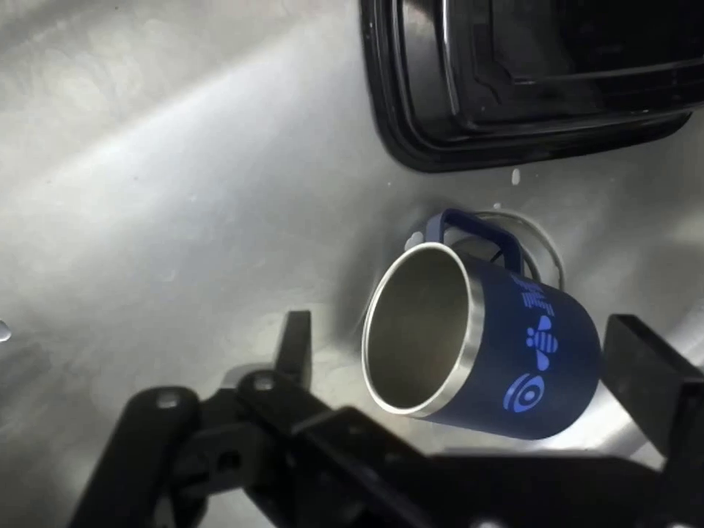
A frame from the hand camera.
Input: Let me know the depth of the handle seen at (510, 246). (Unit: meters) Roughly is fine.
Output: 0.32
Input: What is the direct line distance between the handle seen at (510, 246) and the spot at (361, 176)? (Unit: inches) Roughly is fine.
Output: 4
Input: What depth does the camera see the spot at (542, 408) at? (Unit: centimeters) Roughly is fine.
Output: 27
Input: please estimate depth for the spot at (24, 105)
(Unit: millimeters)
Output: 234
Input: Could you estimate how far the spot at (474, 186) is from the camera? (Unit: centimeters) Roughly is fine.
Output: 32
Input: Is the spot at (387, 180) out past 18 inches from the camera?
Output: No.
